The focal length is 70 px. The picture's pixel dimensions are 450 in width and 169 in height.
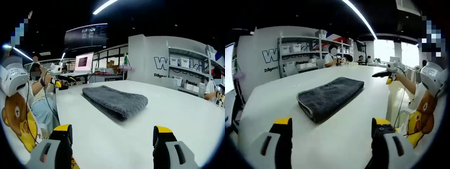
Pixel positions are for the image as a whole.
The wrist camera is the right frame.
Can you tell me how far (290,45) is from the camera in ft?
6.418

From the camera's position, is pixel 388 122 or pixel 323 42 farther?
pixel 323 42

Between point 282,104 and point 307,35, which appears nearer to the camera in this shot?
point 282,104

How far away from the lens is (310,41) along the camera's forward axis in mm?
2635

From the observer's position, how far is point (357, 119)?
0.705ft

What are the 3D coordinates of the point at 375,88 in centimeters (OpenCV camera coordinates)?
(26.6, 2.2, 43.8)

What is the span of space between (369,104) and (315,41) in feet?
10.681

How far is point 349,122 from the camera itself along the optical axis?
21.0 centimetres

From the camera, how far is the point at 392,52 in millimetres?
3910

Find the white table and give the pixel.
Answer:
[270, 102]

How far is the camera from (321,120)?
0.727ft

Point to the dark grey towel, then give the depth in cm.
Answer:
(330, 97), 30.1 cm

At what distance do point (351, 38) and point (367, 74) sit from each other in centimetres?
520.0

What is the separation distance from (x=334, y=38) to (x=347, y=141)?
15.379 feet

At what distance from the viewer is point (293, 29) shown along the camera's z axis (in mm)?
1927

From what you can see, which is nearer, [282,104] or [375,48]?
[282,104]

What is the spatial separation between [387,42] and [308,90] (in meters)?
6.297

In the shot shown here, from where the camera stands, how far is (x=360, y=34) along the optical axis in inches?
166.42

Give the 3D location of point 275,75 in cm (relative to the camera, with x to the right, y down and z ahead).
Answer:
(-194.0, -30.8, 176.4)
